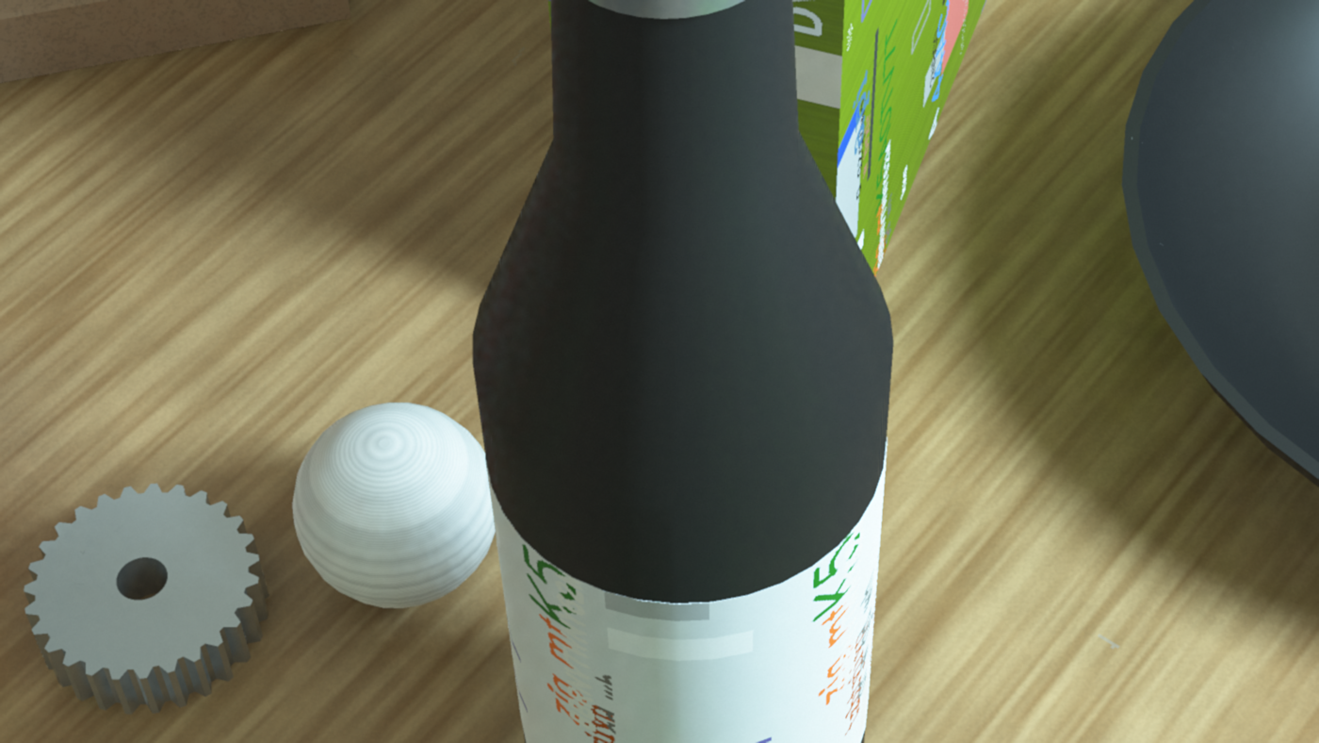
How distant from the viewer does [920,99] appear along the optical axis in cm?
53.6

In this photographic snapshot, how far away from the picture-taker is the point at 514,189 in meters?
0.559

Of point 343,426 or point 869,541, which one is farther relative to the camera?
point 343,426

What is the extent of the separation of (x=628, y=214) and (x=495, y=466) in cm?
6.0

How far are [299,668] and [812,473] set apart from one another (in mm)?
176

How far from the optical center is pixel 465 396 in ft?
1.713

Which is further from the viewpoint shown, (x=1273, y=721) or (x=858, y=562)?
(x=1273, y=721)

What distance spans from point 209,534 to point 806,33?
0.154 m

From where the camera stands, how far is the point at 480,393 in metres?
0.347

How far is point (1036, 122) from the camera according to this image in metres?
0.567

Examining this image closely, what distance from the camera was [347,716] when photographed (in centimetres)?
47.4

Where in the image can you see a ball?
(394, 504)

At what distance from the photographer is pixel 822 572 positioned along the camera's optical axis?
1.176 feet

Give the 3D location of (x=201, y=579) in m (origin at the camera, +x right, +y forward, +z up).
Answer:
(-0.089, 0.480, -0.040)

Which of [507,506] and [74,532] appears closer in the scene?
[507,506]

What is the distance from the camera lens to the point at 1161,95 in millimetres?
520

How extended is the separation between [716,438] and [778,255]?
27 millimetres

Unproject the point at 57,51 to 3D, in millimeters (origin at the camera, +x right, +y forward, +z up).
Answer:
(-141, 580, 75)
